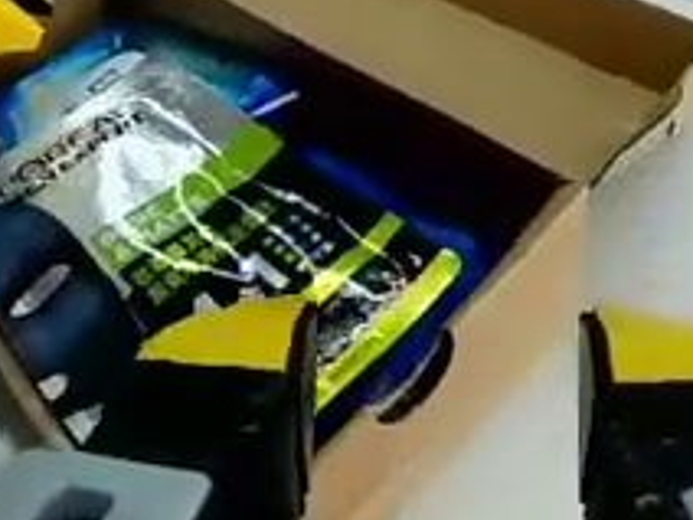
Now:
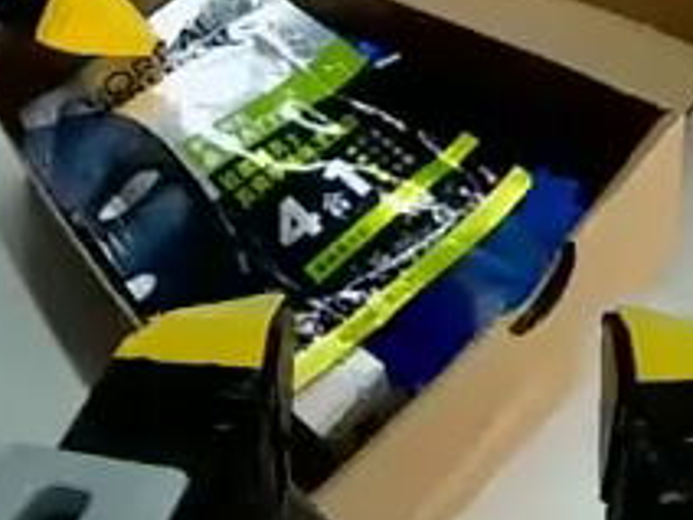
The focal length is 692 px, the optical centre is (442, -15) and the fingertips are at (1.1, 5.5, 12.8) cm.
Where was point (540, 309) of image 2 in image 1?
[417, 395]
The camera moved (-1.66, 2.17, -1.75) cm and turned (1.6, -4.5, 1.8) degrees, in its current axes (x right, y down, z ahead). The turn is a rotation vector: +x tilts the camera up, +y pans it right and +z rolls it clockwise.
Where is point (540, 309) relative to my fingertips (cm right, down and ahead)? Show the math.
Same point in image 1: (417, 395)
Lens distortion: too large to triangulate
Estimated depth ~ 15.9 cm
Right of the camera ~ 2.5 cm
Down from the camera ~ 8.1 cm
Offset = (right, down, depth) - fingertips = (2.5, 8.1, 15.9) - (1.1, 5.5, 12.8) = (1.4, 2.6, 3.1) cm
Would closing now pinch that exact spot? no
